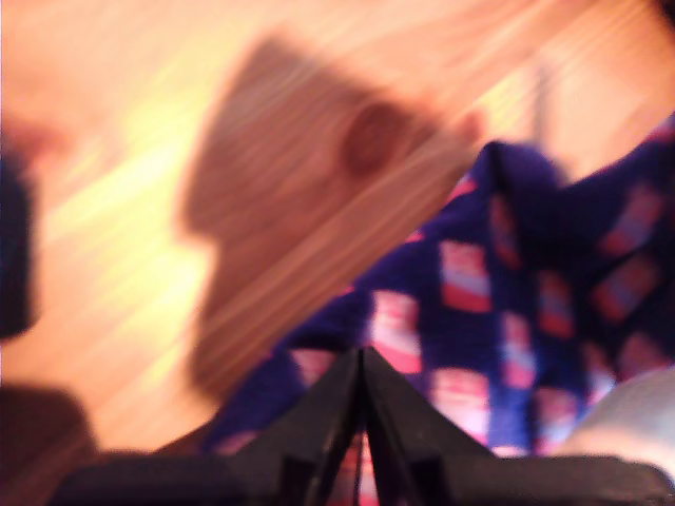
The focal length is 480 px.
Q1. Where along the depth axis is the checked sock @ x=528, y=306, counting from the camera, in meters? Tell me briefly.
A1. The checked sock @ x=528, y=306 is at a depth of 0.159 meters.

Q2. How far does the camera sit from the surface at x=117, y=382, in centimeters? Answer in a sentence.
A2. Along the camera's viewing axis, the surface at x=117, y=382 is 12.1 centimeters out.

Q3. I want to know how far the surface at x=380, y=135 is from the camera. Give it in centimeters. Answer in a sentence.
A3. Seen from the camera, the surface at x=380, y=135 lies at a depth of 16.3 centimeters.

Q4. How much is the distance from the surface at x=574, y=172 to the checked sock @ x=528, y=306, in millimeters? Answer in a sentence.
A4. The actual distance between the surface at x=574, y=172 and the checked sock @ x=528, y=306 is close to 70 millimeters.

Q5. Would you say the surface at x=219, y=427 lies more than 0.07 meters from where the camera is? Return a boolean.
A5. True

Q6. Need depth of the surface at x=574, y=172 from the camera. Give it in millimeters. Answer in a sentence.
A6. Measured from the camera, the surface at x=574, y=172 is 195 millimeters away.

